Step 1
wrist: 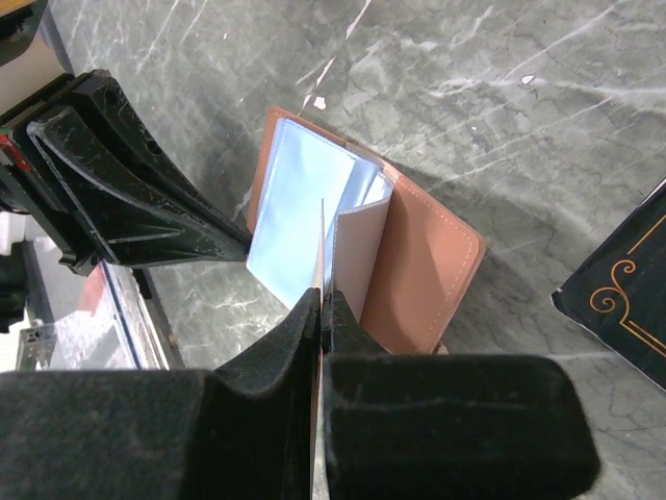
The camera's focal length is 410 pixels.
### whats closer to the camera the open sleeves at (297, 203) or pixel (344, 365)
pixel (344, 365)

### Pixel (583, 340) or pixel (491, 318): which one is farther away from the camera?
pixel (491, 318)

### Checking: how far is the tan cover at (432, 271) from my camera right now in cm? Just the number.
16.6

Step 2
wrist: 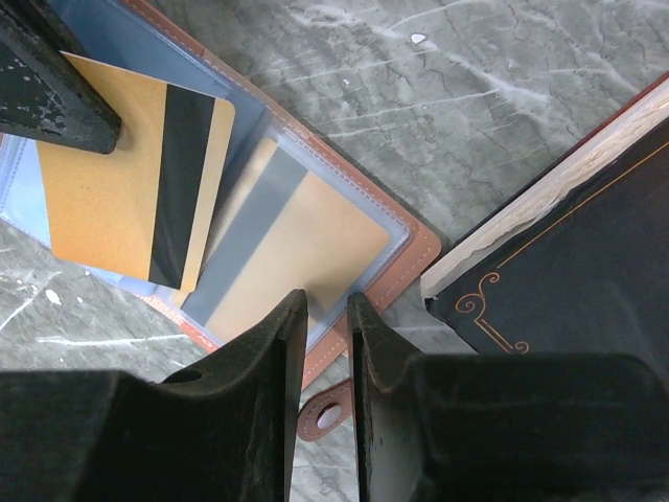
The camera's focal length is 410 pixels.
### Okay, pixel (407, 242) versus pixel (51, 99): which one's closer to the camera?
pixel (51, 99)

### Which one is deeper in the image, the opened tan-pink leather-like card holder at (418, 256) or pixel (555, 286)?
opened tan-pink leather-like card holder at (418, 256)

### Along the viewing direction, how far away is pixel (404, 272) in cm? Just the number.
14.5

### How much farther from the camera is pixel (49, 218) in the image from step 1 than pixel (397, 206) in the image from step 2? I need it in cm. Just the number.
8.3

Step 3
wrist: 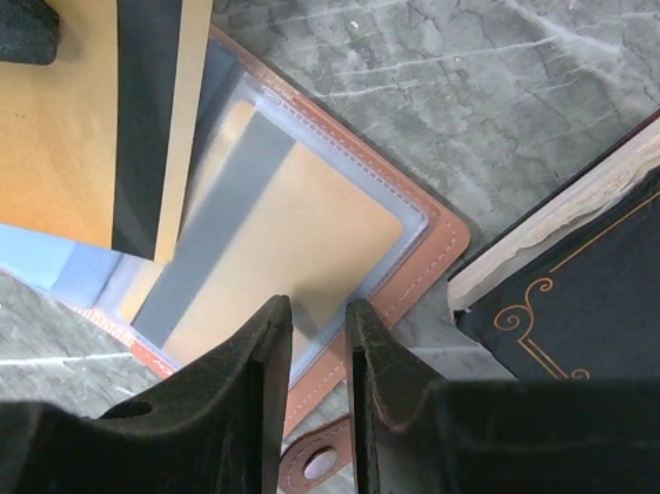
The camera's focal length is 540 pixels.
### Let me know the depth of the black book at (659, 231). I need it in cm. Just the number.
11.1

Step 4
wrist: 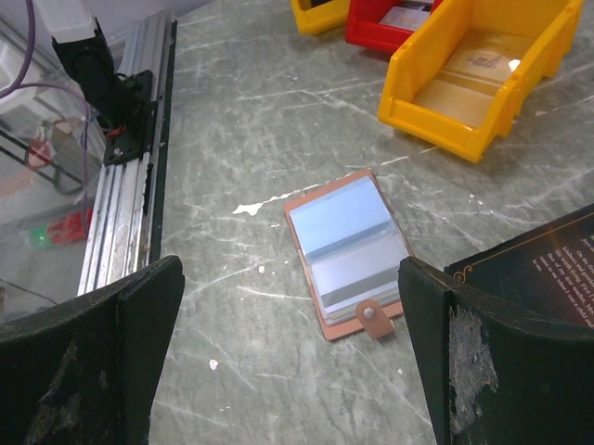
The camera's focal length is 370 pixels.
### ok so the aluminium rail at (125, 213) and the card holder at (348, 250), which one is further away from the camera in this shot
aluminium rail

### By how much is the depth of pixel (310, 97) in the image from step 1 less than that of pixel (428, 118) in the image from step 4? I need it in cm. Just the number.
14.5

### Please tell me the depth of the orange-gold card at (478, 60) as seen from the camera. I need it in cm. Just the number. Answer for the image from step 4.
41.1

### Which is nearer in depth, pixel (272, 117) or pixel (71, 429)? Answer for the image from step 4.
pixel (71, 429)

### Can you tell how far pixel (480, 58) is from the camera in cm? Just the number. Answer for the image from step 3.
12.5

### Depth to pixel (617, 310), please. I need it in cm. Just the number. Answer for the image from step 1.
11.5

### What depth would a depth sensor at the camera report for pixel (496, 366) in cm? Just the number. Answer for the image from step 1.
3.3

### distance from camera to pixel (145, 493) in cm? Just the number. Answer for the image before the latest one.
4.8

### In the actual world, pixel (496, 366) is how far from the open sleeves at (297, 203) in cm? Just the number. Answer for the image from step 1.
19.0

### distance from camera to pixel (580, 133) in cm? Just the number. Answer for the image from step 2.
12.0

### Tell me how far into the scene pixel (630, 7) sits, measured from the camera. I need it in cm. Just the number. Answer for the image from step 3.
11.4

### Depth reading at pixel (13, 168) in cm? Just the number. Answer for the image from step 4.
79.4

